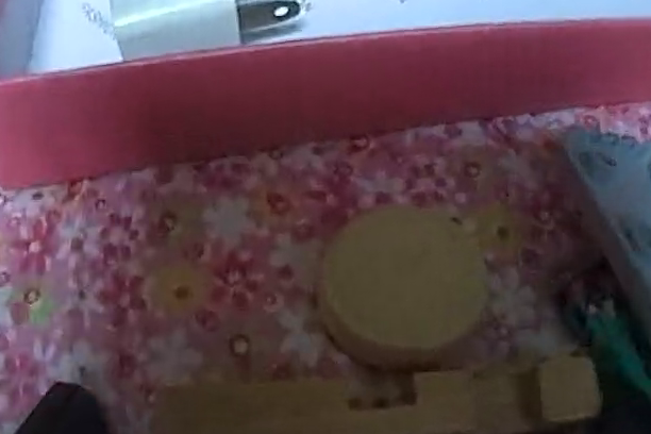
<question>If a robot used the white plug adapter at (174, 7)'s position as its estimate of where the round disc at (405, 286) is, which way would that estimate be off in the image, right or left?
a: right b: left</question>
<answer>b: left</answer>
<question>Tap the round disc at (405, 286) on its right side, camera view. Does the round disc at (405, 286) end up farther or closer, relative to the white plug adapter at (174, 7)?
a: closer b: farther</question>
<answer>a: closer</answer>
